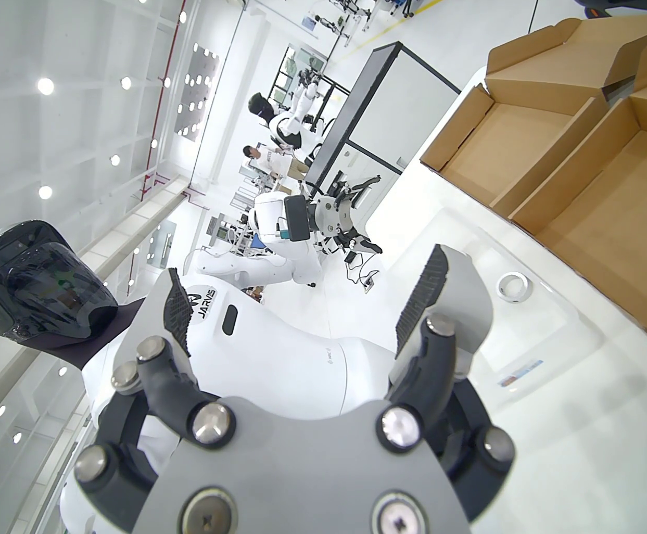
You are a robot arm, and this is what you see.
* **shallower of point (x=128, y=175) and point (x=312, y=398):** point (x=312, y=398)
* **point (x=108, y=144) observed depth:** 3.45 meters
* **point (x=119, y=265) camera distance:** 3.94 meters
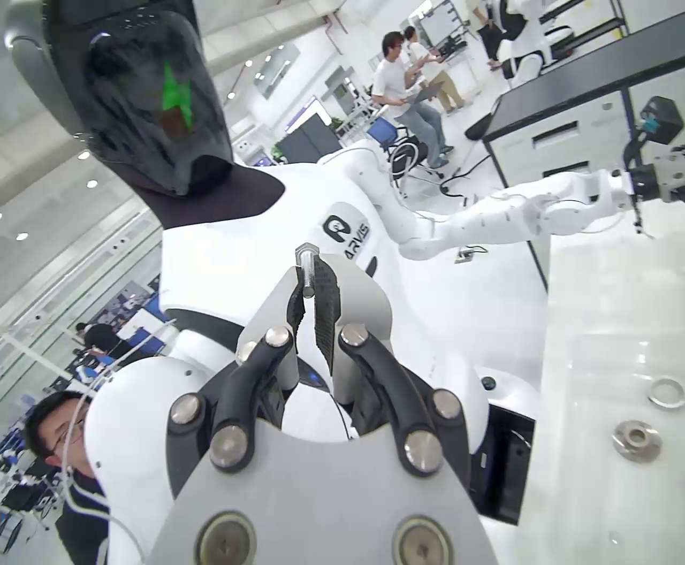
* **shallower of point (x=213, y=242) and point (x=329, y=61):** point (x=213, y=242)
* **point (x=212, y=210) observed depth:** 0.30 meters
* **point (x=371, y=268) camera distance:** 0.32 meters
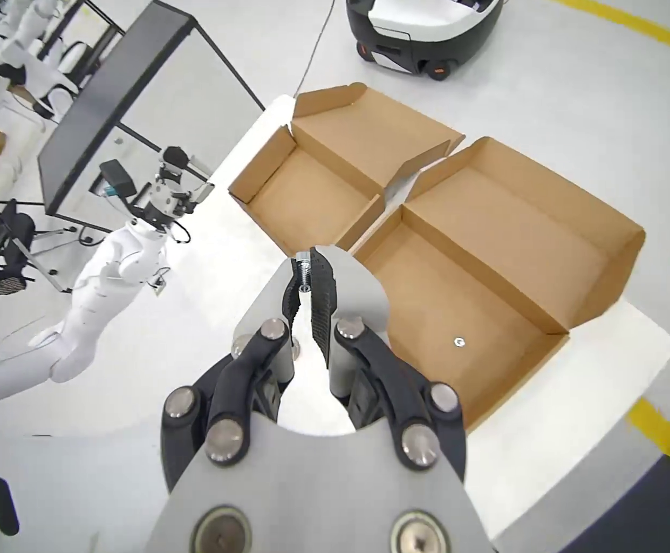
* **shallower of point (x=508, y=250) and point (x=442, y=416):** point (x=442, y=416)
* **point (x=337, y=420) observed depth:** 0.50 meters
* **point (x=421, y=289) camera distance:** 0.49 meters
